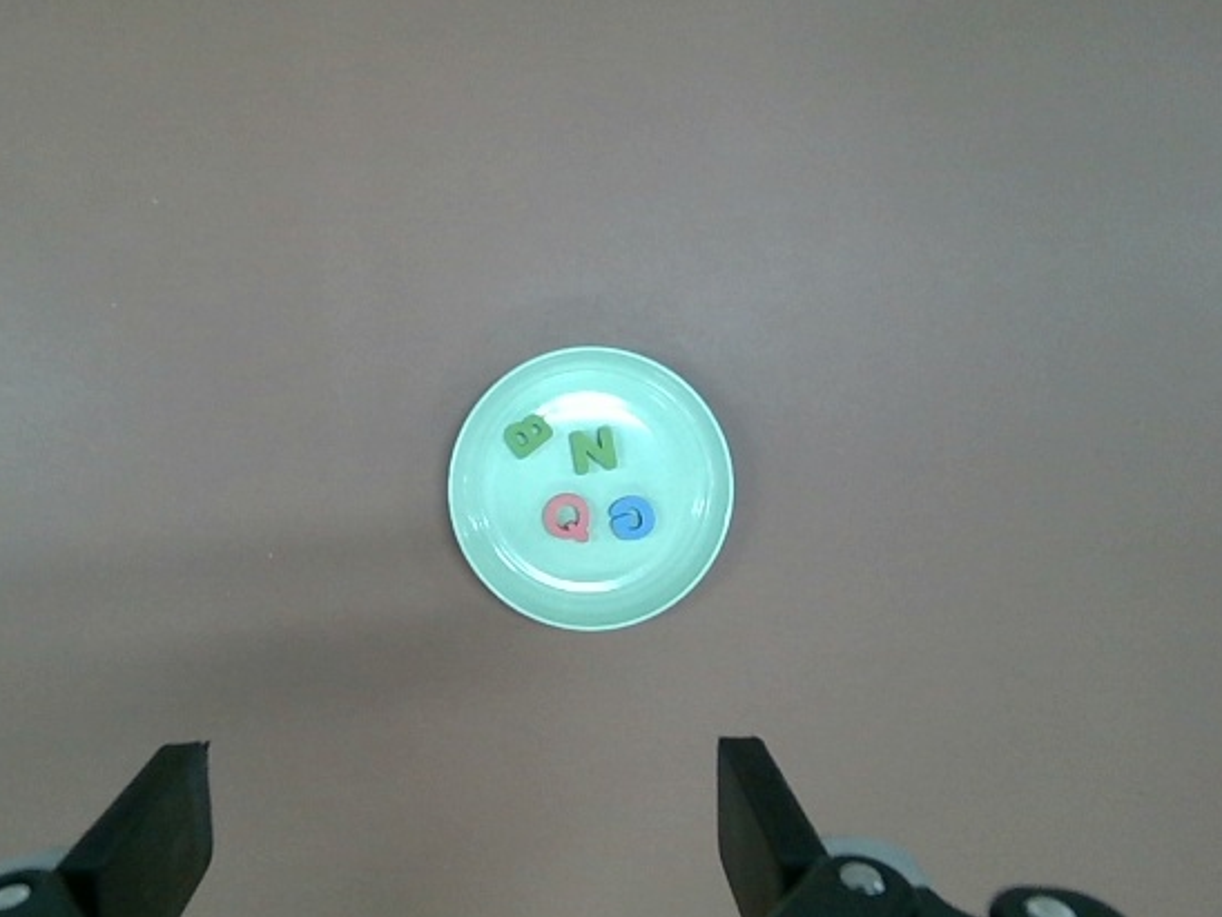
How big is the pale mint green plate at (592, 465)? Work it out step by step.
True size ≈ 19.9 cm
Edge pixels: (590, 346), (590, 630)
Apparent size = 630 − 346 = 284 px
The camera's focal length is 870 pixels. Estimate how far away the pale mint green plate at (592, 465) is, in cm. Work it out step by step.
Distance = focal length × true size / apparent size = 870 × 19.9 / 284 = 61.0 cm
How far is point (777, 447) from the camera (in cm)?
62.0
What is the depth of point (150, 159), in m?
0.623
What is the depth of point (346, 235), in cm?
62.1
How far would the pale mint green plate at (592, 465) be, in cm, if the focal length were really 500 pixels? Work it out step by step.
Distance = focal length × true size / apparent size = 500 × 19.9 / 284 = 35.0 cm
